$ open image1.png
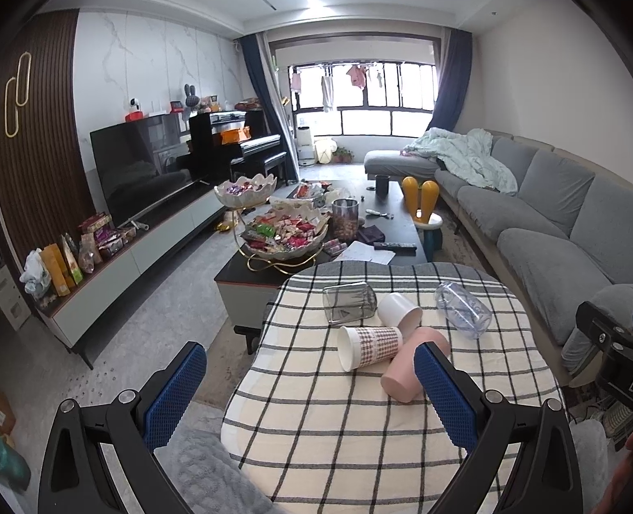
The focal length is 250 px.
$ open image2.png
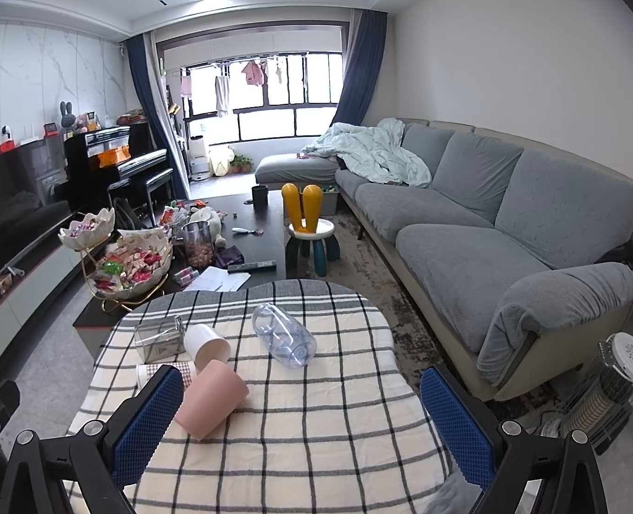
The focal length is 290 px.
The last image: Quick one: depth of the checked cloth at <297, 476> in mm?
Approximately 277 mm

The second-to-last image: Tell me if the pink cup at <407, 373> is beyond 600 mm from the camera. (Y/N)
N

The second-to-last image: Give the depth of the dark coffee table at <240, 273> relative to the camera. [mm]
Approximately 806 mm

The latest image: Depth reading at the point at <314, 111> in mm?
Approximately 4430 mm

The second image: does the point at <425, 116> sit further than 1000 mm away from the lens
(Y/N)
Y

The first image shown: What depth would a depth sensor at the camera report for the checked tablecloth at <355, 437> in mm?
Approximately 278 mm

